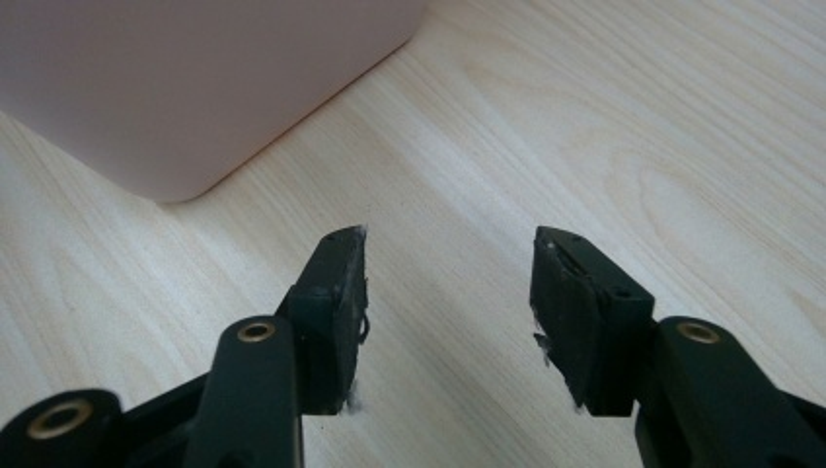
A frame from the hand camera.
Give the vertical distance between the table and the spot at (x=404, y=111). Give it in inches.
0.0
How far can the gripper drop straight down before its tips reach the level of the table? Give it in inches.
1.7
